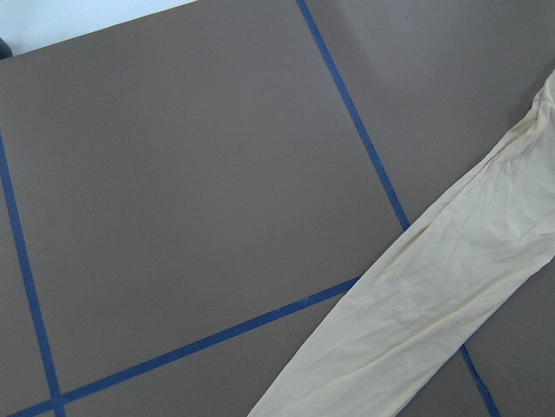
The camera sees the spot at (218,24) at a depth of 51 centimeters.
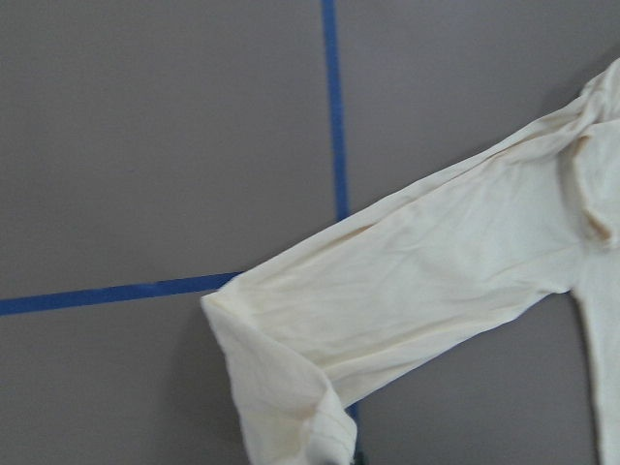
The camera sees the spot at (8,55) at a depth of 26 centimeters.
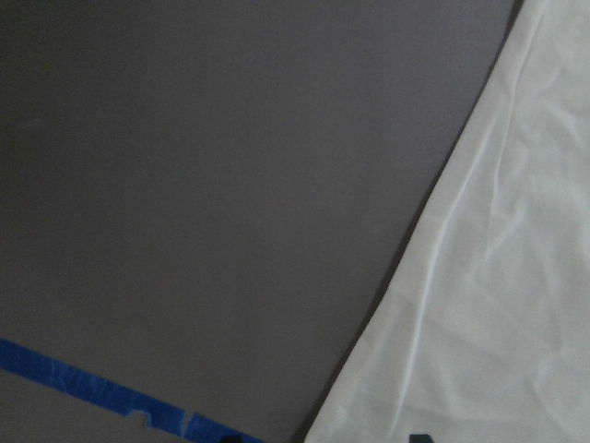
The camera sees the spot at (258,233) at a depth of 16 centimeters.
